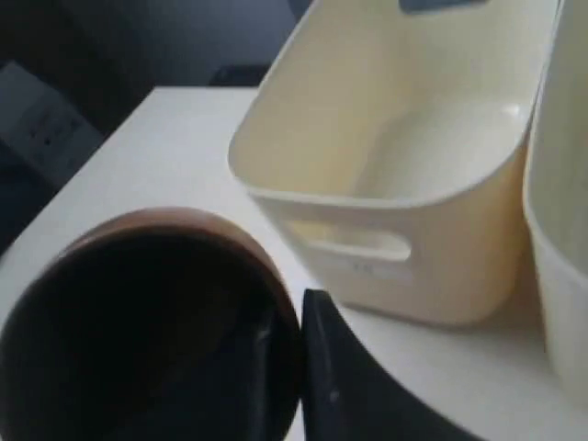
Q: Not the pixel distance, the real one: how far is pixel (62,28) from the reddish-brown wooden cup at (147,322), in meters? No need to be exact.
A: 1.70
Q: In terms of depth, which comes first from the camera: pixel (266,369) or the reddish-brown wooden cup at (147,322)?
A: pixel (266,369)
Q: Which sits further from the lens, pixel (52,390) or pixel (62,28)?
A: pixel (62,28)
